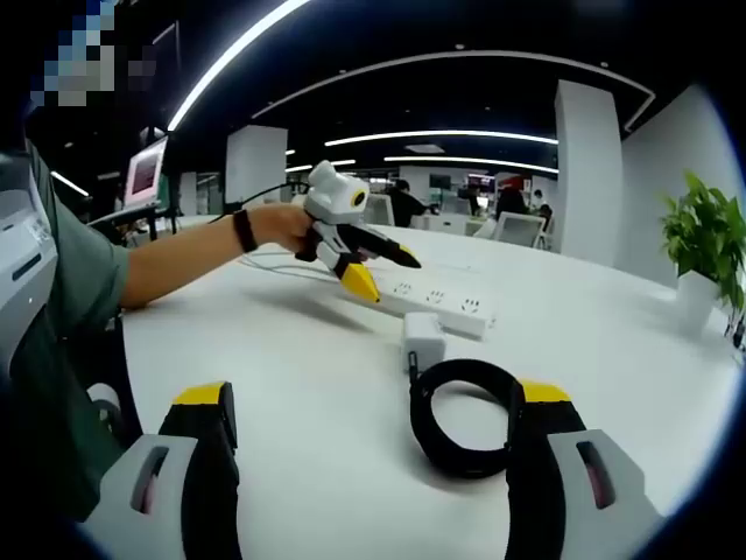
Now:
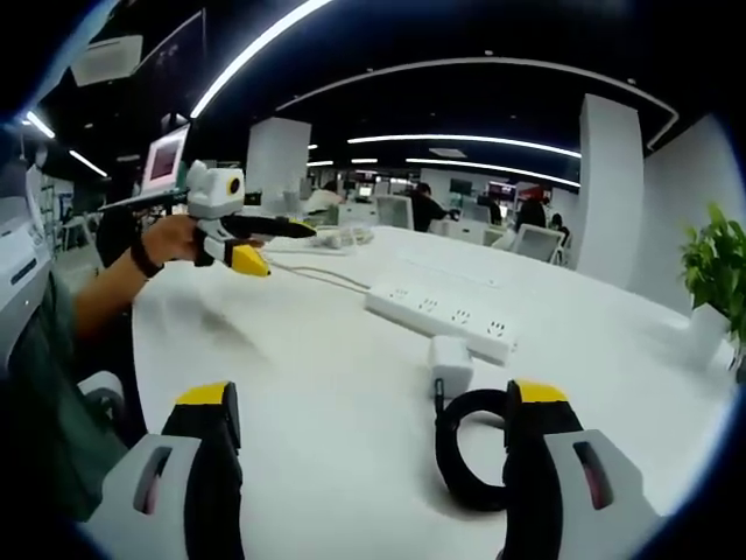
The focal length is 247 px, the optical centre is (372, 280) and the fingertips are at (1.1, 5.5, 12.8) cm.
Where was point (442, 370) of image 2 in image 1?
[414, 343]
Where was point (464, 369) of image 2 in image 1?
[436, 341]
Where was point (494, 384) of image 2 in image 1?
[470, 355]
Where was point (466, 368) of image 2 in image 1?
[439, 339]
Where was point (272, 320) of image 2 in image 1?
[254, 315]
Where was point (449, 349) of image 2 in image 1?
[420, 324]
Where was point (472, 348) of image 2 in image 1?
[447, 325]
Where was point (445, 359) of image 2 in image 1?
[416, 333]
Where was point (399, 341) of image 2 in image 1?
[372, 323]
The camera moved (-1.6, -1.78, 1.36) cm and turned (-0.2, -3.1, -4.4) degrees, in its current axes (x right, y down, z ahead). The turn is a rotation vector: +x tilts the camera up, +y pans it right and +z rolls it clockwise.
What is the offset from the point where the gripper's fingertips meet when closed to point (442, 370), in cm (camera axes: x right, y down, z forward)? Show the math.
Same point in image 1: (414, 343)
Lens distortion: too large to triangulate
Depth by eye ≈ 17.6 cm
Right of the camera ≈ 5.4 cm
Down from the camera ≈ 7.0 cm
From the fingertips = (right, down, depth) − fingertips = (5.4, 7.0, 17.6) − (1.1, 5.5, 12.8) = (4.3, 1.5, 4.8) cm
Between the fingers? no
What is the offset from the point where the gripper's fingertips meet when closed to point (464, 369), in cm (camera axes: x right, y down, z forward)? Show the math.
Same point in image 1: (436, 341)
Lens distortion: too large to triangulate
Depth by eye ≈ 17.3 cm
Right of the camera ≈ 7.1 cm
Down from the camera ≈ 6.9 cm
From the fingertips = (right, down, depth) − fingertips = (7.1, 6.9, 17.3) − (1.1, 5.5, 12.8) = (6.0, 1.4, 4.5) cm
Between the fingers? no
